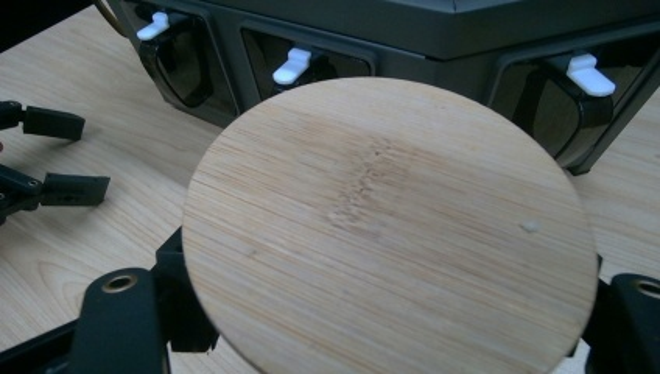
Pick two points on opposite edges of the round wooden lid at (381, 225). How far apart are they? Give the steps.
True size ≈ 8.5 cm
Endpoints: (184, 225), (587, 225)
Size in the image = 587 − 184 = 403 px
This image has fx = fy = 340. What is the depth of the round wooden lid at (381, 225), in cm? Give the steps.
Depth = focal length × true size ÷ size in the image = 340 × 8.5 ÷ 403 = 7.2 cm
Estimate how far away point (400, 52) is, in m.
0.148
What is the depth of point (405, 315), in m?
0.060
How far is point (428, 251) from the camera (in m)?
0.068
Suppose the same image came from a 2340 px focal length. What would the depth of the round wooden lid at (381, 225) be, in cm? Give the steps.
Depth = focal length × true size ÷ size in the image = 2340 × 8.5 ÷ 403 = 49.4 cm
